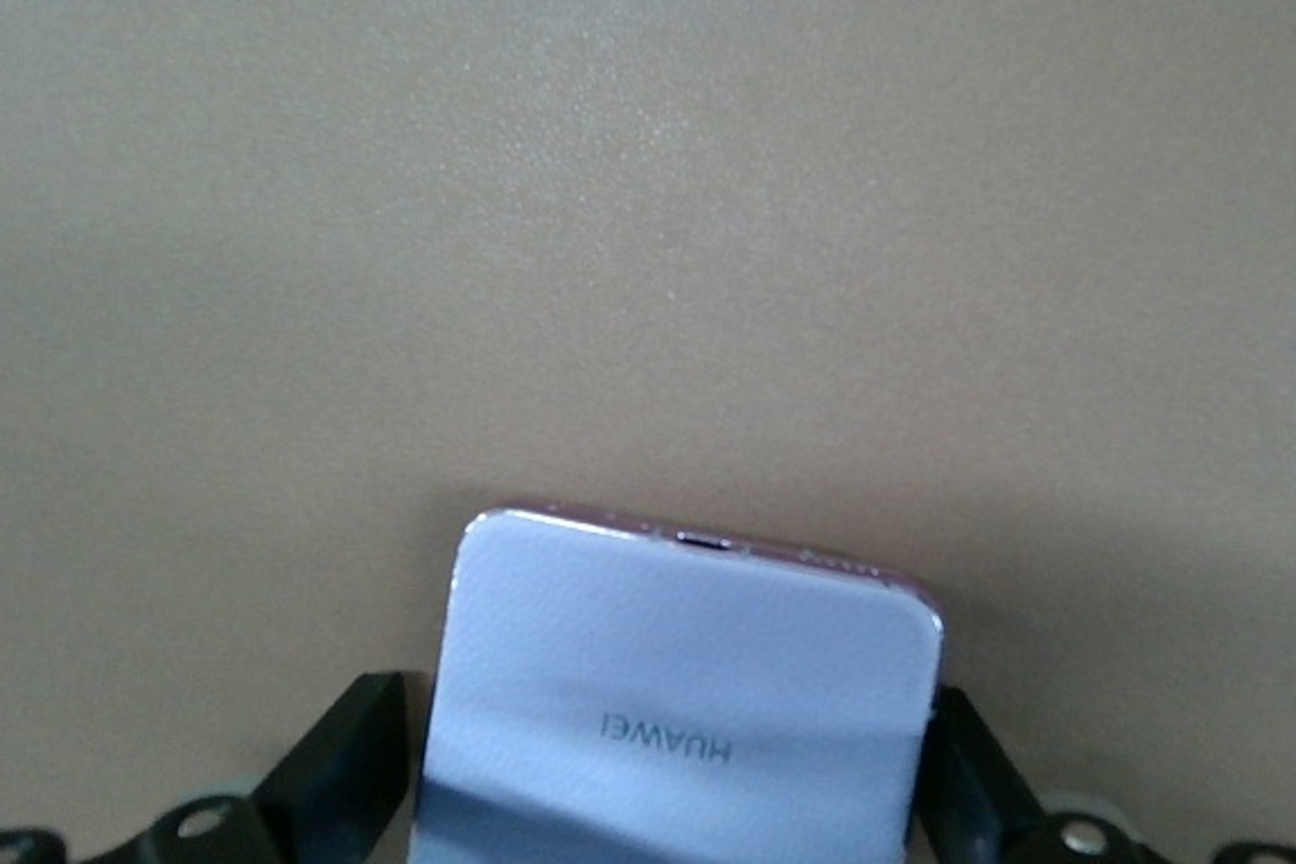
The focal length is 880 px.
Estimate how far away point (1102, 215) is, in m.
0.141
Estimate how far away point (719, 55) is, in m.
0.145
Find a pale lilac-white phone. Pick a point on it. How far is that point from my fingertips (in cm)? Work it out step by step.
Where the fingertips would meet: pixel (670, 700), depth ~ 16.4 cm
Pale lilac-white phone: pixel (680, 716), depth ~ 12.6 cm
Ahead = object depth - fingertip depth = 12.6 - 16.4 = -3.8 cm
Right of the fingertips ~ 0.4 cm
Down from the fingertips ~ -1.1 cm
Straight-line distance = sqrt(ahead**2 + right**2 + down**2) = sqrt((-3.8)**2 + 0.4**2 + (-1.1)**2) = 4.0 cm
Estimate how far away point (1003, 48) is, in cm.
14.2
